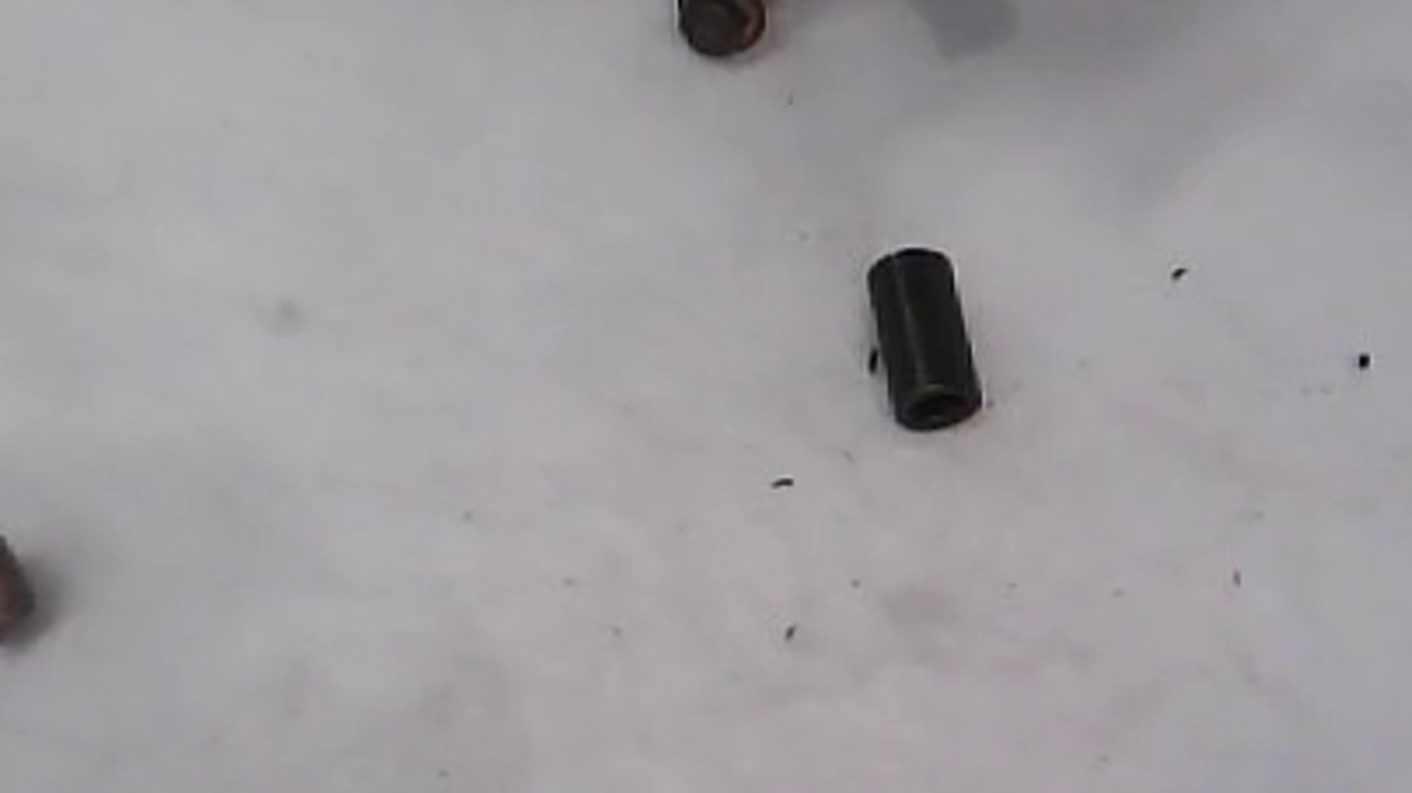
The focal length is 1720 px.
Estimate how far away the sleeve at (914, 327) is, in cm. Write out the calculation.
Real span ≈ 3.6 cm
Endpoints: (897, 253), (937, 427)
Span in the image = sqrt((937 - 897)^2 + (427 - 253)^2) = 179 px
Distance = focal length * real span / span in the image = 1720 * 3.6 / 179 = 34.6 cm
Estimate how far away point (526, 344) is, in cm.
33.9
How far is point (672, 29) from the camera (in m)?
0.386
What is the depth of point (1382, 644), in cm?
34.2
